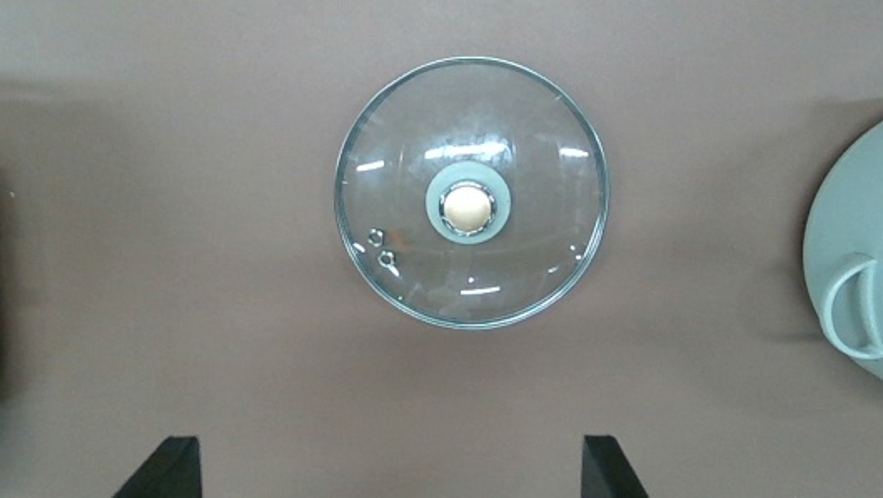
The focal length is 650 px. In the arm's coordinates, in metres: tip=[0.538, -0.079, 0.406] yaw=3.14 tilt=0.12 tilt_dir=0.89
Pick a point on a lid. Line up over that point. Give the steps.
Lid: pixel (471, 169)
Spot straight below the gripper: (456, 195)
Gap right in the image ≈ 0.013 m
Gap up in the image ≈ 0.021 m
Image right, in the arm's axes = (cos(yaw), sin(yaw)) = (cos(3.14), sin(3.14)) = (-1.000, 0.002)
Image up, in the arm's axes = (-sin(yaw), cos(yaw)) = (-0.002, -1.000)
Move = gap right · image right + gap up · image up = 0.013 · (-1.000, 0.002) + 0.021 · (-0.002, -1.000) = (-0.013, -0.021) m
Goal = tip + move = (0.538, -0.079) + (-0.013, -0.021) = (0.525, -0.100) m
Length of the move = √((-0.013)² + (-0.021)²) = 0.025 m
Lined up before the move (within 0.02 m)? 0.025 ≥ 0.02, so no
